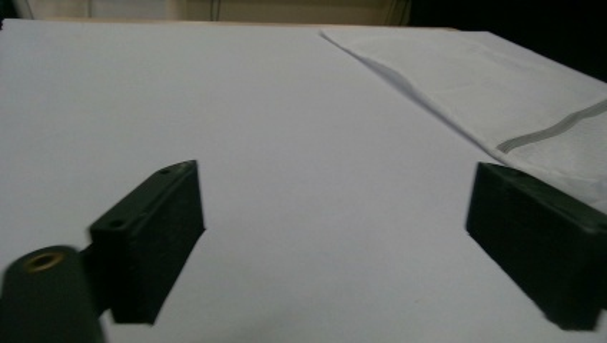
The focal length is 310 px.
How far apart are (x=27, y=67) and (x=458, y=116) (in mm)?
438

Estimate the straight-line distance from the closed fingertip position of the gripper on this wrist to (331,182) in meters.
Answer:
0.12

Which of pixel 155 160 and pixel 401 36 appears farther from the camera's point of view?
pixel 401 36

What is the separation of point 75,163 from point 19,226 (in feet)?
0.18

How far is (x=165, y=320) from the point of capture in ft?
0.46

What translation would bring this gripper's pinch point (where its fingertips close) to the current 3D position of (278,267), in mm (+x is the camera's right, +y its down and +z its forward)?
(-24, 51, 60)

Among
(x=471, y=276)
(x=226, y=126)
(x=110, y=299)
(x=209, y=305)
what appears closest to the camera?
(x=110, y=299)

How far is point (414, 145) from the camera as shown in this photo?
290mm

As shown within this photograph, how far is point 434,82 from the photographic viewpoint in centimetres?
41.7

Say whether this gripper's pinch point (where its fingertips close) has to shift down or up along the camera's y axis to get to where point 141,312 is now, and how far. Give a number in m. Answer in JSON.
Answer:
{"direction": "down", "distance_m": 0.028}

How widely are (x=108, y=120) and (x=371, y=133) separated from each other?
8.87 inches

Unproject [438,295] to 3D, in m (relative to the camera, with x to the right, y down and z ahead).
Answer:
(0.076, 0.069, 0.174)

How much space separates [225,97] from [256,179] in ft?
0.38

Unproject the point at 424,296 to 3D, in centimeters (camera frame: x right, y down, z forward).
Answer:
(6.7, 6.9, 17.2)

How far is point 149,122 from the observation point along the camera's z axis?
0.25 metres

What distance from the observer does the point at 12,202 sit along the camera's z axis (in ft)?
0.58

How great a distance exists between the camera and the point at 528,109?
1.315 feet

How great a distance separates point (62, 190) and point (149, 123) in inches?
3.33

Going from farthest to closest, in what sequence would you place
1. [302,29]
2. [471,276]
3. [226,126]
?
[302,29] > [226,126] > [471,276]

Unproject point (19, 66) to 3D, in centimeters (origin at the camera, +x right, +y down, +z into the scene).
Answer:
(-26.1, -9.7, 28.3)

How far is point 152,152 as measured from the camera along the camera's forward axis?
22.8 centimetres

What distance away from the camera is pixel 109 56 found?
0.33 meters

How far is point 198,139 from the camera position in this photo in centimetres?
24.6

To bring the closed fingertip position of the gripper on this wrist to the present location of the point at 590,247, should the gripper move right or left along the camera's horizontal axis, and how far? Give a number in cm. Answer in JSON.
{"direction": "right", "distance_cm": 4.6}

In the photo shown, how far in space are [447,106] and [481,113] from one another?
4.2cm

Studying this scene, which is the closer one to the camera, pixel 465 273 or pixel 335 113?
pixel 465 273

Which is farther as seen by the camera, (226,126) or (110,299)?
(226,126)
